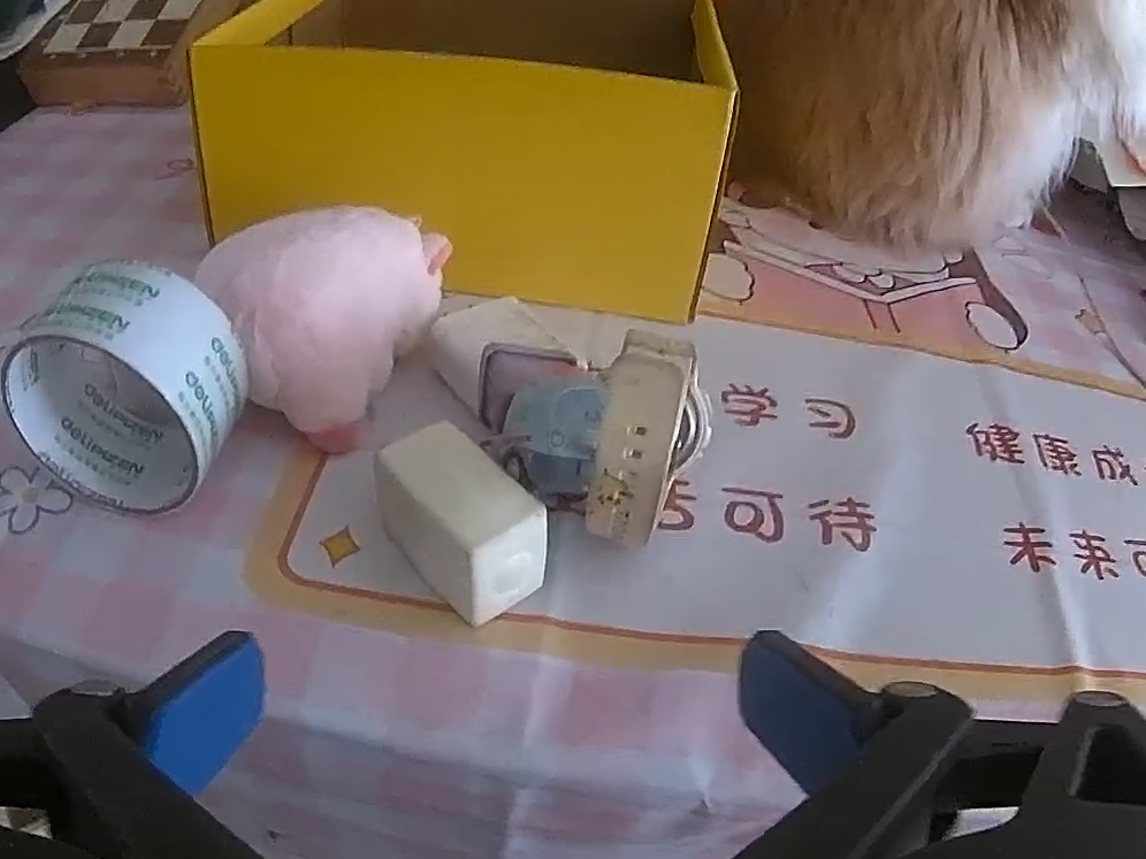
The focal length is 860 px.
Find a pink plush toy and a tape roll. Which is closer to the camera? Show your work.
Pink plush toy: at (329, 293), depth ≈ 28.8 cm
Tape roll: at (137, 423), depth ≈ 31.7 cm
Depths: 28.8 < 31.7
Closer: pink plush toy
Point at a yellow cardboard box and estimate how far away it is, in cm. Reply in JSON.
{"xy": [554, 122], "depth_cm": 33.1}
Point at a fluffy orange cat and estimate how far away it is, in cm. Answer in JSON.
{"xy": [930, 23], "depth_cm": 39.5}
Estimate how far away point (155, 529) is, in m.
0.29
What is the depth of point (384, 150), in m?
0.35
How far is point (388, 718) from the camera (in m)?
0.24
